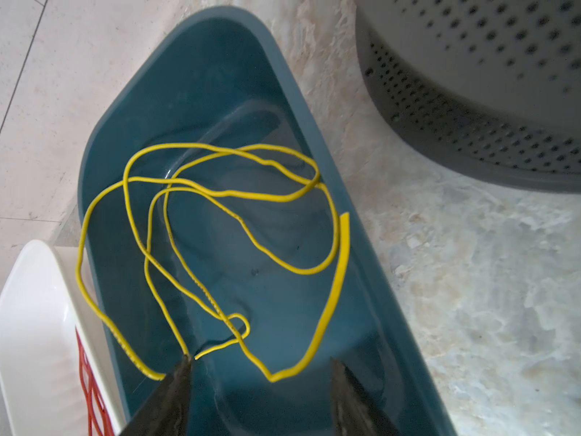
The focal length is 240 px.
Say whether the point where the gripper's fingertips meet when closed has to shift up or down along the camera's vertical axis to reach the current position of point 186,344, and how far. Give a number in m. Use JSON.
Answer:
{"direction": "down", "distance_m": 0.035}

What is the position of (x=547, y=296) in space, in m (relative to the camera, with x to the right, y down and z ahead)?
(0.115, 0.034, 0.125)

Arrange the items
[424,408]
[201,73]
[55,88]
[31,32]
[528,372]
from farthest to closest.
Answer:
[55,88] > [31,32] > [201,73] > [528,372] > [424,408]

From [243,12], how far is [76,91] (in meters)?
0.231

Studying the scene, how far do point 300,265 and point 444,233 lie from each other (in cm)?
8.0

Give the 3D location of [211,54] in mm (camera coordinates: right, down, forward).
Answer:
(-46, -86, 140)

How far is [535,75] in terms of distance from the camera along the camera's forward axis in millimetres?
77

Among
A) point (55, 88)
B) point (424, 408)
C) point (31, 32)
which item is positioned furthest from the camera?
point (55, 88)

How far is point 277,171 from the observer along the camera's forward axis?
0.567 ft

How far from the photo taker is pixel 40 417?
7.89 inches

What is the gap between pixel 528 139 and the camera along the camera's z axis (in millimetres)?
130

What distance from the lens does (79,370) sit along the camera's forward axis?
242 millimetres

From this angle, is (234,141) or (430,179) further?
(234,141)

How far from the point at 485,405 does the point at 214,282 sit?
0.172m

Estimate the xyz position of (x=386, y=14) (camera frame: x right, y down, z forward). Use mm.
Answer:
(31, -62, 90)

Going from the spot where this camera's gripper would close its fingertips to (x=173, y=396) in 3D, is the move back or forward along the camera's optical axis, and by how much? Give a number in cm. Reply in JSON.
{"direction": "back", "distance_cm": 2.4}

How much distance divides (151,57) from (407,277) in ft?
0.604

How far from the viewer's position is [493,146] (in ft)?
0.440

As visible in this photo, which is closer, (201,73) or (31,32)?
(201,73)

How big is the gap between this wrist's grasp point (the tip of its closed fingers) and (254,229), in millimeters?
101

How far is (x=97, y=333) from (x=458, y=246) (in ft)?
0.772

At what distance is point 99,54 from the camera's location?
22.6 centimetres

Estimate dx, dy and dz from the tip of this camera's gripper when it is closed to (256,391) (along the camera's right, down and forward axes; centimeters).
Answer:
(-1.2, 6.1, 8.0)

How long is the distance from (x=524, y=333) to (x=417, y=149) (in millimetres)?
96

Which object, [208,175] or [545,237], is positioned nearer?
[545,237]

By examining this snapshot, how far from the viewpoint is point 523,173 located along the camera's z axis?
0.422 ft

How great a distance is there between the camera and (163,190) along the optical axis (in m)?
0.202
